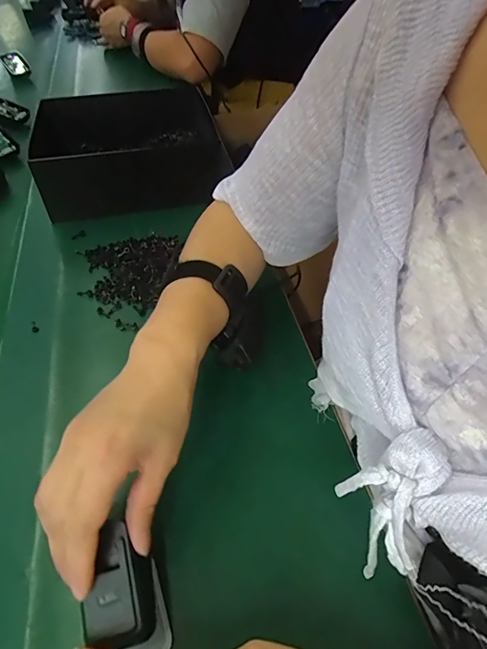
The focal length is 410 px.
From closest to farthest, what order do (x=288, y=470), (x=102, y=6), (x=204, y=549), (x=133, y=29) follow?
(x=204, y=549)
(x=288, y=470)
(x=133, y=29)
(x=102, y=6)

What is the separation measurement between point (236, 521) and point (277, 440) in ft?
0.24

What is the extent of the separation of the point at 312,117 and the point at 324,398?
0.22 meters

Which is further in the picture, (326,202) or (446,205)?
(326,202)

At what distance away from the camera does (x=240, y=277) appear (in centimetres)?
34.2

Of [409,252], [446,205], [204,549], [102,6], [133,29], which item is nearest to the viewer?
[446,205]

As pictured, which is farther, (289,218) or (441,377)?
(289,218)

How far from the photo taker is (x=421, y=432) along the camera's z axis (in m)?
0.20

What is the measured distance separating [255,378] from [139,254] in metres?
0.21

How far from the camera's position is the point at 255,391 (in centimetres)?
36.7

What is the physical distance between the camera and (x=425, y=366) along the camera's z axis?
0.20 metres

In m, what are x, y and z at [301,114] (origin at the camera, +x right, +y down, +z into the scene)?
(0.039, -0.144, 0.277)

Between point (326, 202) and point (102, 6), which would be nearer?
point (326, 202)

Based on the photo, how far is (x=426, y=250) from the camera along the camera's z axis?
0.20m

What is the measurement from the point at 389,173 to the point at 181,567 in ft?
0.92

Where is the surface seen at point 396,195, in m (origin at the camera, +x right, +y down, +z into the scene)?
(0.075, -0.064, 0.204)

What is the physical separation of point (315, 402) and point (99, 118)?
49.8 cm

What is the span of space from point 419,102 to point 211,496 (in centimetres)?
28.5

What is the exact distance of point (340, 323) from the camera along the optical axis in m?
0.25

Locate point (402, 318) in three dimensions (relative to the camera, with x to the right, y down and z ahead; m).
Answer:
(0.081, -0.003, 0.210)

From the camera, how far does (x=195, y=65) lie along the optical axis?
74.0 centimetres

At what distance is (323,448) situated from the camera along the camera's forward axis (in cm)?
33.7

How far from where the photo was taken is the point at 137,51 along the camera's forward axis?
79.7 centimetres
